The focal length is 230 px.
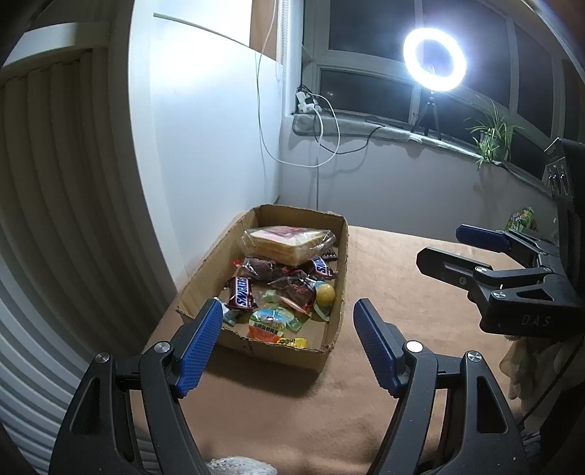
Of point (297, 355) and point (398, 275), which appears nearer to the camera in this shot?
point (297, 355)

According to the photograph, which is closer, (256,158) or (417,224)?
(256,158)

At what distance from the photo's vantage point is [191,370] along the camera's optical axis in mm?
69

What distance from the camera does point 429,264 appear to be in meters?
0.121

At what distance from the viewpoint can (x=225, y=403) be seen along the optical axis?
0.177m

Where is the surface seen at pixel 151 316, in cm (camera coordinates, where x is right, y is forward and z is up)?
(-28.3, 38.8, -15.3)

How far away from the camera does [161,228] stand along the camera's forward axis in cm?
24.9

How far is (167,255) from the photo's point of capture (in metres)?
0.267

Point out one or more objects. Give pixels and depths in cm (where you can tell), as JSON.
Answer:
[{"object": "small yellow packet", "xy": [291, 342]}, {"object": "plant", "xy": [492, 137]}, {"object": "green packet", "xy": [523, 218]}, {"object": "wrapped sandwich", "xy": [289, 243], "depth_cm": 29.3}, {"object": "box", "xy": [234, 234], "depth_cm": 33.8}, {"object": "white cabinet", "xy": [205, 128], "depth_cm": 30.7}]

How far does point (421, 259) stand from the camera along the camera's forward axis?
12.8cm

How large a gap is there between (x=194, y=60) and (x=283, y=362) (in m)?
0.400

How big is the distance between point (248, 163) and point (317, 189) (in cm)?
38.7

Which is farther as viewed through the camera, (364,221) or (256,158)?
(364,221)

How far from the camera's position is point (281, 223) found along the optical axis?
40.6 centimetres

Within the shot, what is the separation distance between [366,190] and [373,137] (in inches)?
8.01

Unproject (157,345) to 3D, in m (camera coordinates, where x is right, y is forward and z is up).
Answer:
(-0.051, 0.071, -0.040)

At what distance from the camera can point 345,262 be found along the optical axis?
277 mm

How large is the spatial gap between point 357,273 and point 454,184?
2.268ft
